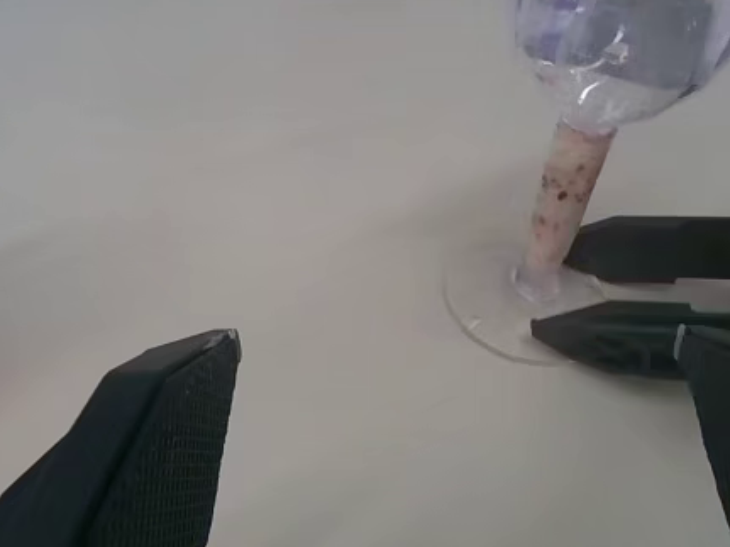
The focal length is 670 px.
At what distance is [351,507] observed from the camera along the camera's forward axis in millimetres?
190

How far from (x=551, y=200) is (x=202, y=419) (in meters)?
0.16

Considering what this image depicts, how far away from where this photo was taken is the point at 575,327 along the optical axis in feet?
0.75

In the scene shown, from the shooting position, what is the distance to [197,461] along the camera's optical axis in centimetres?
8.5

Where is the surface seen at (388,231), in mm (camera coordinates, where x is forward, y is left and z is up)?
(290, -11, 18)

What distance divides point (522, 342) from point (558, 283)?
0.111 ft

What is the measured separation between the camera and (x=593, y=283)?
0.873ft

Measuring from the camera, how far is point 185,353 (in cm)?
8.8

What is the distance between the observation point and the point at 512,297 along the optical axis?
0.26 meters

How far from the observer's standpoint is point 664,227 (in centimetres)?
25.3

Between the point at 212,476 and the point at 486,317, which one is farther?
the point at 486,317

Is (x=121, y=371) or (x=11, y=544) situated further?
(x=121, y=371)

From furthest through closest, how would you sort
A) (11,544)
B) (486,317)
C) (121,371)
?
(486,317) > (121,371) > (11,544)

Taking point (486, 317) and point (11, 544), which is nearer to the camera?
point (11, 544)

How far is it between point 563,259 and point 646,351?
0.160ft

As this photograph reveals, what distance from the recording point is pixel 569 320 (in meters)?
0.23

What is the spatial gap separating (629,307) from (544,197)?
0.158ft

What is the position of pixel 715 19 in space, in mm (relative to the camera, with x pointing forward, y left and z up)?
(158, -85, 62)

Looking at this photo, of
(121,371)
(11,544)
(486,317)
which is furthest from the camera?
(486,317)

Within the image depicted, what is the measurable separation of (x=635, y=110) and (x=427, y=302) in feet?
0.35

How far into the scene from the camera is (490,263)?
27.8 cm

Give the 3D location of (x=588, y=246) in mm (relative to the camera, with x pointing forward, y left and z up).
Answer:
(264, -90, 11)

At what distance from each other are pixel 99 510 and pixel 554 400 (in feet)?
0.61
